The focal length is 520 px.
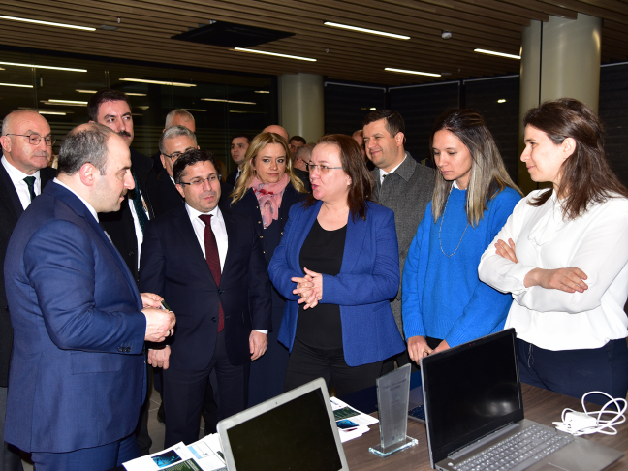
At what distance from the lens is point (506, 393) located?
170cm

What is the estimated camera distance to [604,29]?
7.24m

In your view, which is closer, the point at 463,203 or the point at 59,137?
the point at 463,203

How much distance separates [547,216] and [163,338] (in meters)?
1.56

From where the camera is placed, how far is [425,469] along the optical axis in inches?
59.2

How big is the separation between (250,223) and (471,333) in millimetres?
1365

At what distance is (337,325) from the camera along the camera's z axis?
8.08 feet

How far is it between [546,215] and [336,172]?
3.21 ft

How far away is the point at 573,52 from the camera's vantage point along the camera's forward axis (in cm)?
670

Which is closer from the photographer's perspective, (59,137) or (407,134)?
(59,137)

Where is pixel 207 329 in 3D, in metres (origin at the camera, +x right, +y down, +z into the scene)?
(-0.54, 0.47, 2.64)

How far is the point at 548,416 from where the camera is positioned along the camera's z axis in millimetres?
1787

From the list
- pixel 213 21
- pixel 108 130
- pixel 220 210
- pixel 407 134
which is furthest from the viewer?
pixel 407 134

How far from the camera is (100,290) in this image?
73.2 inches

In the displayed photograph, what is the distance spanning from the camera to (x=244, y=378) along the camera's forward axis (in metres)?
2.85

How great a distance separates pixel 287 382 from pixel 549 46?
6.22 meters

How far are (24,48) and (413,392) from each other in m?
7.71

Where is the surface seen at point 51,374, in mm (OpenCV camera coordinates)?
(-902, 479, 1784)

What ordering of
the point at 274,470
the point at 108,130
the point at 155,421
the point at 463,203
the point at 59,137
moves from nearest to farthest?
the point at 274,470 < the point at 108,130 < the point at 463,203 < the point at 155,421 < the point at 59,137

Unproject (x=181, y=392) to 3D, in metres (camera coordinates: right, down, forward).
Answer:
(-0.67, 0.80, 2.64)

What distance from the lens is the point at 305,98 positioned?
9913 mm

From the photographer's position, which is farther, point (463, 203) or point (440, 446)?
point (463, 203)

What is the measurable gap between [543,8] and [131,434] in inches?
252
